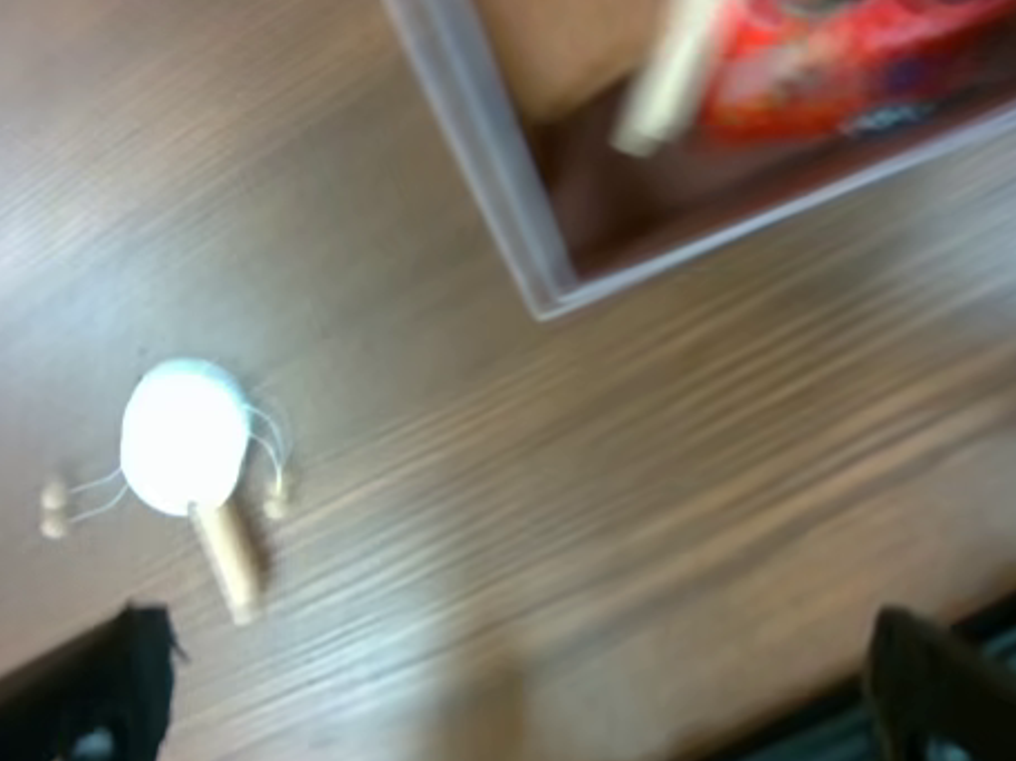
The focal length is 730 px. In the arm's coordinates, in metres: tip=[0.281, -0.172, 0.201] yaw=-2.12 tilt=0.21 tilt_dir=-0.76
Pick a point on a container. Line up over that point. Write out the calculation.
Container: at (604, 217)
Spot straight below the gripper: (499, 341)
Error right in the image ≈ 0.041 m
Error up in the image ≈ 0.051 m
Image right, in the arm's axes = (cos(yaw), sin(yaw)) = (cos(-2.12), sin(-2.12)) = (-0.522, -0.853)
Image up, in the arm's axes = (-sin(yaw), cos(yaw)) = (0.853, -0.522)
Move = error right × image right + error up × image up = 0.041 × (-0.522, -0.853) + 0.051 × (0.853, -0.522) = (0.022, -0.062) m
Goal = tip + move = (0.281, -0.172) + (0.022, -0.062) = (0.303, -0.234) m
Distance to move = √(0.022² + (-0.062)²) = 0.066 m
Lined up before moving (within 0.02 m)? 0.066 ≥ 0.02, so no
